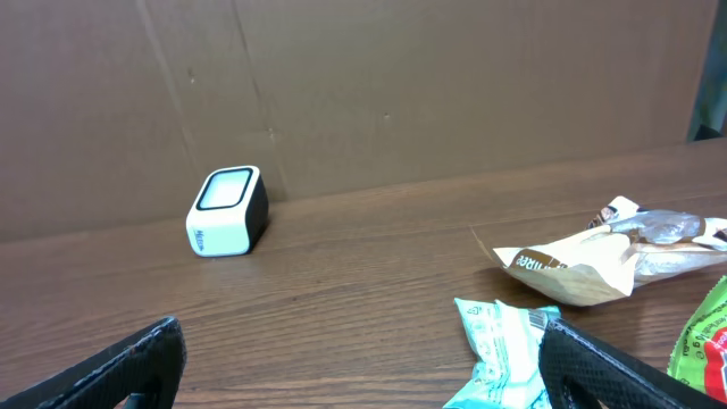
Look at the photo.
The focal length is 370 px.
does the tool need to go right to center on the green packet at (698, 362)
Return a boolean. true
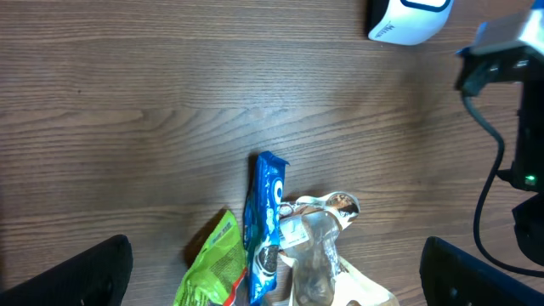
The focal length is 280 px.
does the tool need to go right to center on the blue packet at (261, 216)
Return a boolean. false
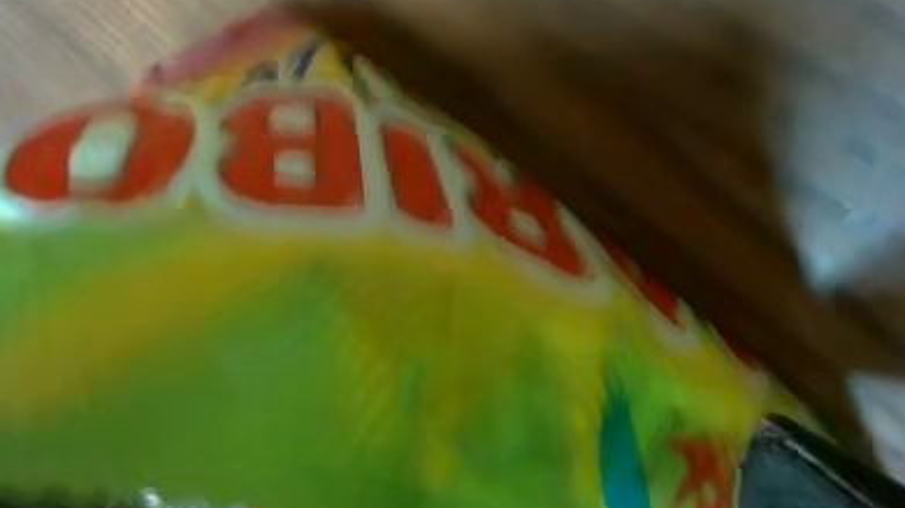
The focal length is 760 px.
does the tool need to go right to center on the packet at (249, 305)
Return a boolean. false
